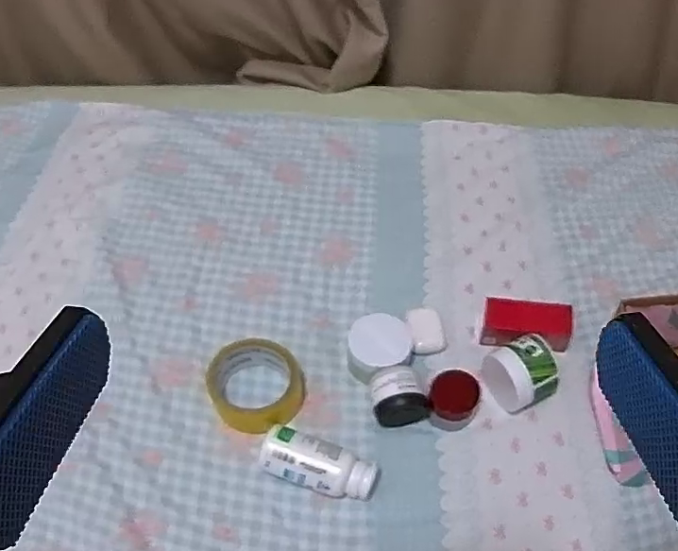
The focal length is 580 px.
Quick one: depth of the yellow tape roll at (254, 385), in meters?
The camera is 0.586 m from the yellow tape roll at (254, 385).
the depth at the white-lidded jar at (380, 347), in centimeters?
The depth is 58.4 cm.
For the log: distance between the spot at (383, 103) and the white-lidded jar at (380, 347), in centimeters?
Estimated: 47.5 cm.
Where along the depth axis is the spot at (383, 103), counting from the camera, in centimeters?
Around 90.6 cm.
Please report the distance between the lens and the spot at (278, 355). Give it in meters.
About 0.582 m from the camera.
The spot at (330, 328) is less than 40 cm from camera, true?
No.
